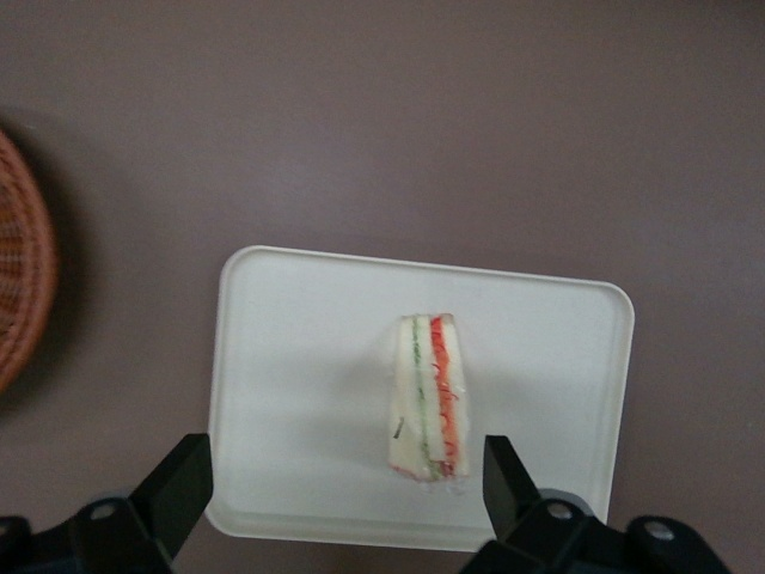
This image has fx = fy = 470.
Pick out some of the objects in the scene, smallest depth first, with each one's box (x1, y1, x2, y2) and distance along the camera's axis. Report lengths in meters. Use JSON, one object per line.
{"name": "brown wicker basket", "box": [0, 132, 57, 392], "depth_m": 0.350}
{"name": "wrapped sandwich", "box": [388, 315, 469, 482], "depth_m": 0.360}
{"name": "white tray", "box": [207, 246, 634, 551], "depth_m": 0.420}

